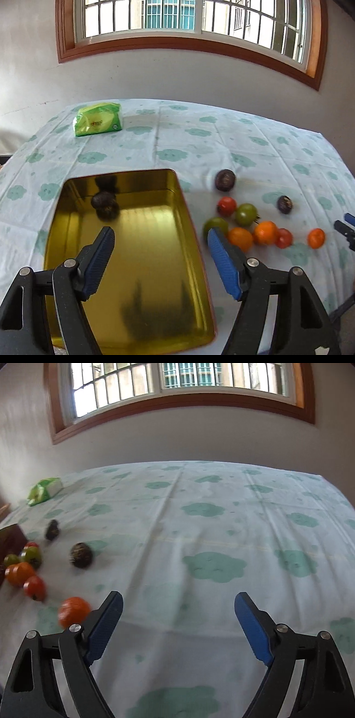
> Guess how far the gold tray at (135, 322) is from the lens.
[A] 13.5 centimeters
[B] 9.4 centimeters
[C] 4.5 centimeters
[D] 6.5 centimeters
[A]
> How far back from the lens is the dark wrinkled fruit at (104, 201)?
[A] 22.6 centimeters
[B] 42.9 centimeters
[A]
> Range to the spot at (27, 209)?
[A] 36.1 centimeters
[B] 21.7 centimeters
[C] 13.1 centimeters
[B]
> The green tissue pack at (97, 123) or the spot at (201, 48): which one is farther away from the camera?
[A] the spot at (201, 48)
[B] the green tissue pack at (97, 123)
[A]
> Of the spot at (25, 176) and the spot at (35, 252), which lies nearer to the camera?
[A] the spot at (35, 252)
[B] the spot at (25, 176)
[A]
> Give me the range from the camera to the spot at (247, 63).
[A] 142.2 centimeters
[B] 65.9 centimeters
[B]
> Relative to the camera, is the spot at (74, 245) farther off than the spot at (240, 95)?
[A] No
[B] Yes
[A]
